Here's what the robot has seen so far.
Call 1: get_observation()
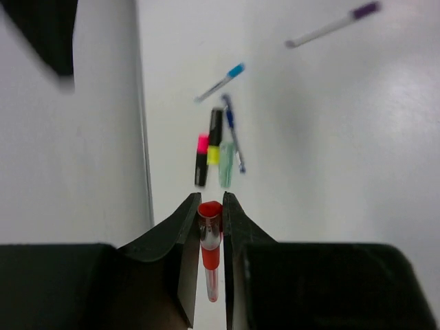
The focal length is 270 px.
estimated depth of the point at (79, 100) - 628 millimetres
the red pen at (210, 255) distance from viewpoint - 150 millimetres
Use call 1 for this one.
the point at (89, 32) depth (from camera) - 649 millimetres
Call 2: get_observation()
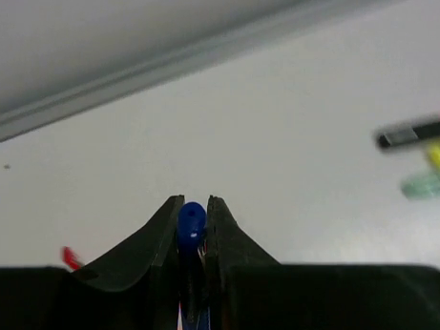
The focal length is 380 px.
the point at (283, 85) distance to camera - 487 millimetres
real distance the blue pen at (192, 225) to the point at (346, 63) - 440 millimetres
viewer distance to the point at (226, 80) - 497 millimetres
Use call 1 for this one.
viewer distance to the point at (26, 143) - 548 millimetres
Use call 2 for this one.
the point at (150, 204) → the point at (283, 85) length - 227 millimetres
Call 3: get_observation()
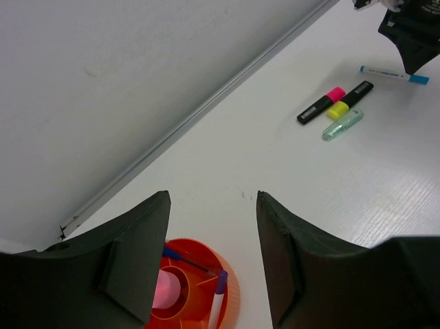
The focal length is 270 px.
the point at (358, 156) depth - 473 millimetres
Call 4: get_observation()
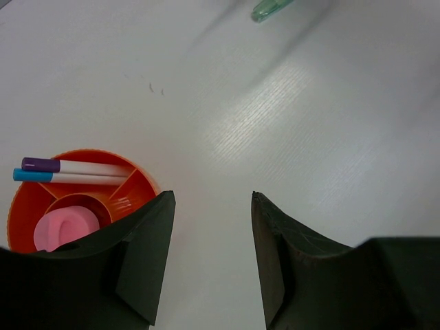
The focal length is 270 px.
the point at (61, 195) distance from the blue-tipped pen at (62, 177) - 18 millimetres
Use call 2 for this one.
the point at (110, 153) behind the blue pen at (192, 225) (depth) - 360 millimetres
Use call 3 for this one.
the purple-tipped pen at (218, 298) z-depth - 343 millimetres
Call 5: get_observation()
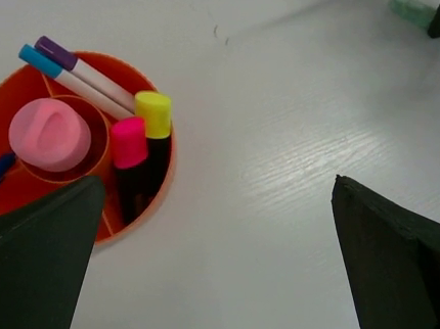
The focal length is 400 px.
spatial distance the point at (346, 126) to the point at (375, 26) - 122 millimetres
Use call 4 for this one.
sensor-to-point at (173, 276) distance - 361 millimetres
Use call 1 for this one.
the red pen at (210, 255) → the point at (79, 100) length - 616 millimetres
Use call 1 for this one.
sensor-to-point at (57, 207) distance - 587 millimetres
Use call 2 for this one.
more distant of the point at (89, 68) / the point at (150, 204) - The point at (89, 68)
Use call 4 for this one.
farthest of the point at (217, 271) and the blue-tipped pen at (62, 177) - The point at (217, 271)
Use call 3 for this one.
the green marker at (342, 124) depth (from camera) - 499 millimetres
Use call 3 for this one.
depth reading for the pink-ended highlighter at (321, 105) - 530 millimetres
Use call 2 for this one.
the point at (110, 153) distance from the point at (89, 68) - 146 millimetres
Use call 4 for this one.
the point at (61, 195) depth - 269 millimetres
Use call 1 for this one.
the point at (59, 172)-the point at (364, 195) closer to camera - The point at (364, 195)
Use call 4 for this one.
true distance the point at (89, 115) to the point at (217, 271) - 275 millimetres
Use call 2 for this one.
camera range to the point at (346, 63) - 490 millimetres
